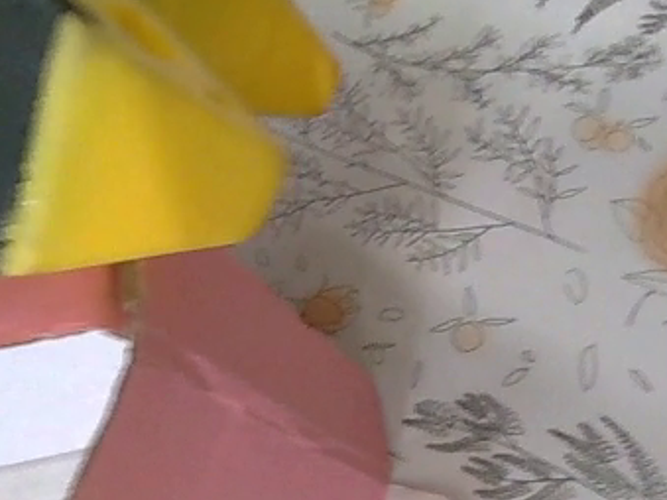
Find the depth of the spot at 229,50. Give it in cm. The z-distance from the camera to the spot at 229,50 is 20.0 cm.
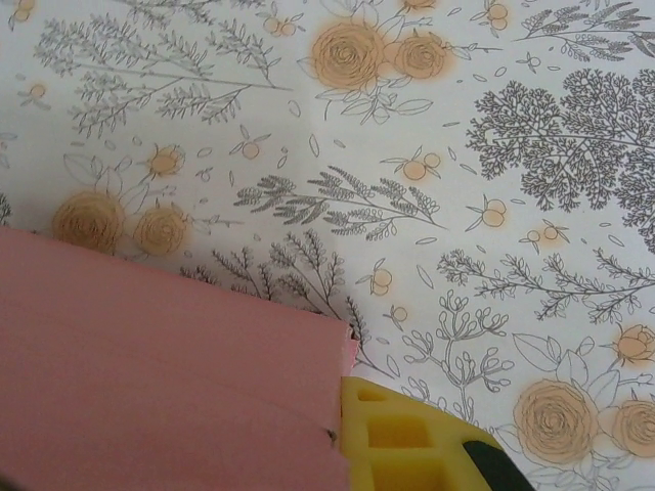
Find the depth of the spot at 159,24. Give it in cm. The z-distance from the camera to the spot at 159,24 is 23.4 cm.
